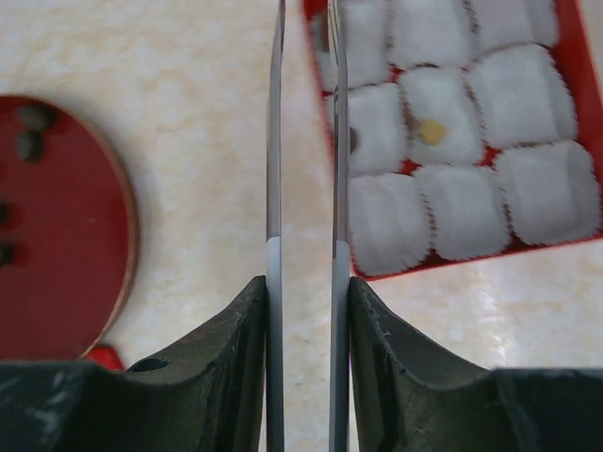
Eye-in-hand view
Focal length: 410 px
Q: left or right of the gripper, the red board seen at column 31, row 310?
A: left
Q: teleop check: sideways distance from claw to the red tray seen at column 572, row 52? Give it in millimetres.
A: Looks like 198 mm right.
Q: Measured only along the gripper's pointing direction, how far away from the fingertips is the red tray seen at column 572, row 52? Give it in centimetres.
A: It's 22.3 cm.
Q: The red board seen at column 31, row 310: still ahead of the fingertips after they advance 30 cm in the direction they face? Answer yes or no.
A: no
